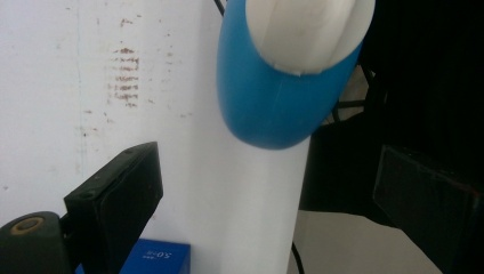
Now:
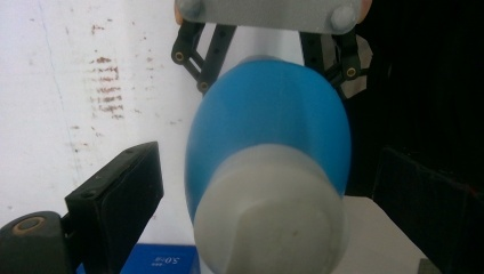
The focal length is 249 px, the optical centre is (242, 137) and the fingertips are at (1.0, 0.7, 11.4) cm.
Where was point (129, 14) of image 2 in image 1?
[158, 12]
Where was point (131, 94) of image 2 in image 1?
[148, 84]
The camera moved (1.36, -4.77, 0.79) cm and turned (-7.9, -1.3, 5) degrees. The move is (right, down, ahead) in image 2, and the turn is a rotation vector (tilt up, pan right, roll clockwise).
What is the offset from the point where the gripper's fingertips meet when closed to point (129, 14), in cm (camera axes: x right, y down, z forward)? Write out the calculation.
Match in image 1: (158, 12)
Lens distortion: small
With the camera's turn undone = (158, 12) rotated by (7.9, 1.3, -5) degrees = (145, -25)
Shift in y = -25 - 14 = -39 px
Pixels from centre = -25 - 137 = -162 px
Depth = (focal length * move down - pixels from centre * move ahead) / shift = (249 * (-4.77) - (-162) * 0.79) / (-39) = (-1187.73 - (-127.98)) / (-39) = -1059.75 / (-39) = 27.2 cm
Right of the camera ~ -12.5 cm
Down from the camera ~ -13.6 cm
From the fingertips = (right, down, depth) - fingertips = (-12.5, -13.6, 27.2) - (1.0, 0.7, 11.4) = (-13.5, -14.3, 15.8) cm
Would closing now pinch that exact spot? no
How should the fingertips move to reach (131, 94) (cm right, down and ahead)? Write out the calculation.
Match in image 1: (148, 84)
Lens distortion: small
With the camera's turn undone = (148, 84) rotated by (7.9, 1.3, -5) degrees = (145, 56)
Shift in y = 56 - 94 = -38 px
Pixels from centre = 56 - 137 = -81 px
Depth = (focal length * move down - pixels from centre * move ahead) / shift = (249 * (-4.77) - (-81) * 0.79) / (-38) = (-1187.73 - (-63.99)) / (-38) = -1123.74 / (-38) = 29.6 cm
Right of the camera = (x - centre x) * depth / focal length = (131 - 242) * 29.6 / 249 = -13.2 cm
Down from the camera = (y - centre y) * depth / focal length = (94 - 137) * 29.6 / 249 = -5.1 cm
From the fingertips = (right, down, depth) - fingertips = (-13.2, -5.1, 29.6) - (1.0, 0.7, 11.4) = (-14.2, -5.8, 18.2) cm
Would closing now pinch that exact spot? no
